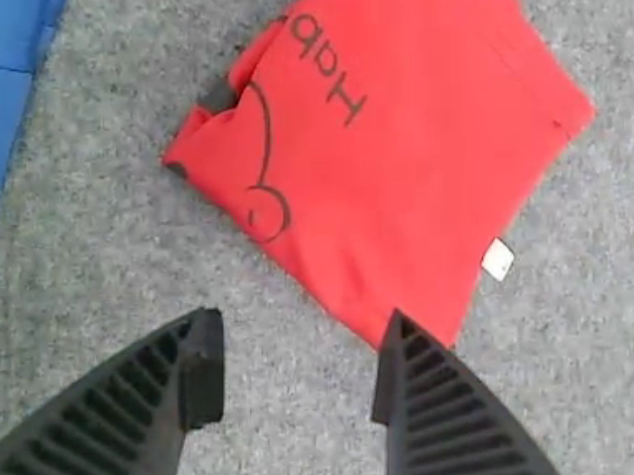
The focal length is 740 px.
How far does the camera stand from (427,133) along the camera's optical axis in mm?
314

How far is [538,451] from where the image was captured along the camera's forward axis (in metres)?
0.097

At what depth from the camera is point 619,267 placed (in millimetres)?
414

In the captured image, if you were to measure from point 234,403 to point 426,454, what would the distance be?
214mm

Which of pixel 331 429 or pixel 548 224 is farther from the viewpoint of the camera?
pixel 548 224

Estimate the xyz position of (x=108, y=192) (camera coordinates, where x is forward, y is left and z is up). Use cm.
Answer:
(27.2, 7.7, 1.7)

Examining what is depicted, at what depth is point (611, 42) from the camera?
39.7 cm

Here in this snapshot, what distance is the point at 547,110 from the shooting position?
0.339 metres

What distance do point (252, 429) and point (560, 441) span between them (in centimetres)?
18.0

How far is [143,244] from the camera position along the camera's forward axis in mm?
280

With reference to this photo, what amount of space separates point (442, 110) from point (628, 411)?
217 millimetres

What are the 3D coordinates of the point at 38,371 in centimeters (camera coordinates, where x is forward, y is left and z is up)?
(26.3, 9.9, -4.8)

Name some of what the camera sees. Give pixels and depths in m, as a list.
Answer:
- red shirt (389,167): 0.307 m

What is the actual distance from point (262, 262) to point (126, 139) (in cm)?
7.4

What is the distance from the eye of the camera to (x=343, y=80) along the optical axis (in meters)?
0.293

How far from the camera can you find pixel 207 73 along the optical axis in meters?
0.289

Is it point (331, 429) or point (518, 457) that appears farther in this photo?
point (331, 429)

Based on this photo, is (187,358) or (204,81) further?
(204,81)
